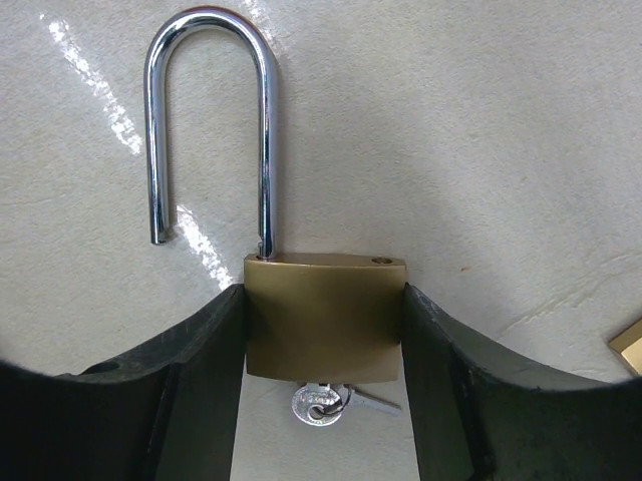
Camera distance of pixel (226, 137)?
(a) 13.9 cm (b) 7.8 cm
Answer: a
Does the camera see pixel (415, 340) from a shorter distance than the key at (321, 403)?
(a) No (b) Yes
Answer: b
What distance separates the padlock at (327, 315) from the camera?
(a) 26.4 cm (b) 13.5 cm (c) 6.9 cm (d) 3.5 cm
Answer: b
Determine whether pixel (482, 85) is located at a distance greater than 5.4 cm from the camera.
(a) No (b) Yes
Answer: b
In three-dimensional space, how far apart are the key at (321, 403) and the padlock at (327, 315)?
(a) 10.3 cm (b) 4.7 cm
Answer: b
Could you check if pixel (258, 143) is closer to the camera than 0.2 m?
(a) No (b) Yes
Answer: b
